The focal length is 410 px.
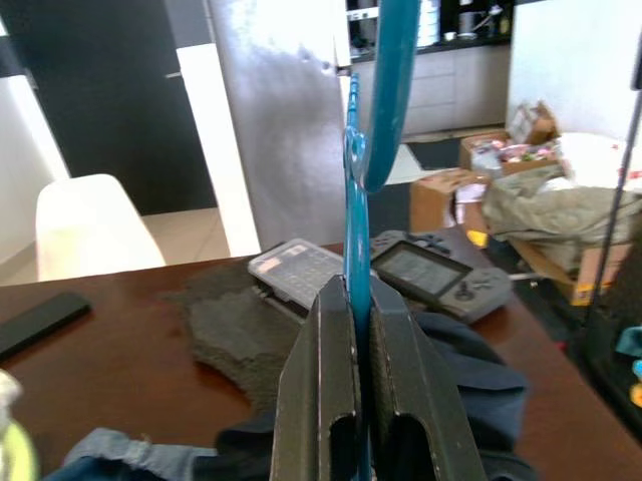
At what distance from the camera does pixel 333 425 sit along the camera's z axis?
0.063m

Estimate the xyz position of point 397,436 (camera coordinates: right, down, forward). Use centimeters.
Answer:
(1.3, 3.3, 6.6)

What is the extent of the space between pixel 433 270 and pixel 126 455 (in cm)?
36.6

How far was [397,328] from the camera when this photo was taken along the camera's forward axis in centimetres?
7.9

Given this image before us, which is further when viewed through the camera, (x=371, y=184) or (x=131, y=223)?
(x=131, y=223)

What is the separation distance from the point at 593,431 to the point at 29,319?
67.9 centimetres

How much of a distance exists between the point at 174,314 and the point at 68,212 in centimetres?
76.7

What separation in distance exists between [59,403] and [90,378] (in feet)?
0.122

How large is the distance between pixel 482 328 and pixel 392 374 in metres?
0.413

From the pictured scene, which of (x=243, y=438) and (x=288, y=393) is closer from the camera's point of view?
(x=288, y=393)

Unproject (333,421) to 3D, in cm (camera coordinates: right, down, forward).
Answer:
(0.2, 2.9, 6.3)

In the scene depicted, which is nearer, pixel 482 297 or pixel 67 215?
pixel 482 297

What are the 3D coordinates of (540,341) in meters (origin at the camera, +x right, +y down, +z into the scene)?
(0.226, 0.107, 0.414)

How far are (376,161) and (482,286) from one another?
425 mm

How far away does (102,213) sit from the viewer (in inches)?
44.54

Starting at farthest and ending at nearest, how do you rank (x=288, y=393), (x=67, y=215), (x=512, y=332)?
(x=67, y=215)
(x=512, y=332)
(x=288, y=393)

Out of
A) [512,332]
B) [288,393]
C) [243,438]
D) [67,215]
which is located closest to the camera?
[288,393]

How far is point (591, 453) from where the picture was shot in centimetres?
30.8

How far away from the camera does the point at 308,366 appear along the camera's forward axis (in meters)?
0.074

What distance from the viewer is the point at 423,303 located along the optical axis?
1.506 feet

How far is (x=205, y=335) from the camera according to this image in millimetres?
463

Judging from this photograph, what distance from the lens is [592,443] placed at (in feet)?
1.034

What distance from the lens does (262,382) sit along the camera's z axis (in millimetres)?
397
